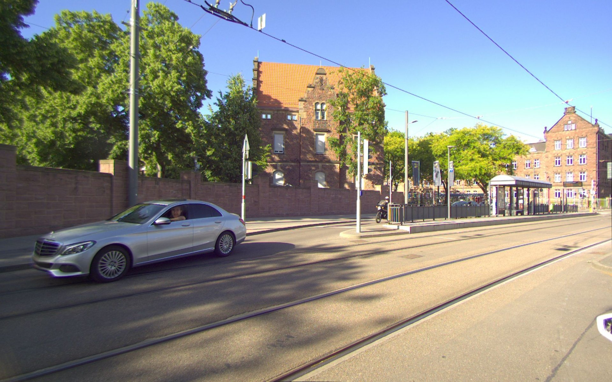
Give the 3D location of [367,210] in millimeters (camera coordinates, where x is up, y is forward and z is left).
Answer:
(-1537, 29662, -5614)

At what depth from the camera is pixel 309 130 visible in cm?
4035

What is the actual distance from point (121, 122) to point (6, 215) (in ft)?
102

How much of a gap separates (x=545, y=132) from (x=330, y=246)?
300 ft

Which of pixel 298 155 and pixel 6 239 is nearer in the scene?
pixel 6 239

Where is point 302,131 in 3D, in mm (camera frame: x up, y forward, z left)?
(7607, 40232, 691)

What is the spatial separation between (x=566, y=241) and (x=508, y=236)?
1.79 metres

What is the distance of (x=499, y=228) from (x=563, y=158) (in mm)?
79443

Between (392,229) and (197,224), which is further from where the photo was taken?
(392,229)

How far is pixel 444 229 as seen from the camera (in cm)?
1487

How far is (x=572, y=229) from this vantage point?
51.5 feet

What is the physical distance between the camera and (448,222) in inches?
641

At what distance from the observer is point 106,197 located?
1257cm

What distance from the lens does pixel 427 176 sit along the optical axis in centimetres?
6118

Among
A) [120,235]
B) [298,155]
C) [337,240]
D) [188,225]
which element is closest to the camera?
[120,235]

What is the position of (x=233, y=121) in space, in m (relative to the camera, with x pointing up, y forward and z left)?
(5.11, 23.28, 5.59)

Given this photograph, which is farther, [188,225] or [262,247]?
[262,247]

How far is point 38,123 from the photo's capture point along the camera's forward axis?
28.2 metres

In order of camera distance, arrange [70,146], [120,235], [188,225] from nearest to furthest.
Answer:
[120,235] < [188,225] < [70,146]

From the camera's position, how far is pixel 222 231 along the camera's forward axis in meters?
8.09

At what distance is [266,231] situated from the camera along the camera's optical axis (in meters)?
13.3

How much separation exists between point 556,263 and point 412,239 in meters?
4.47

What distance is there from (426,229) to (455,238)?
10.6 ft
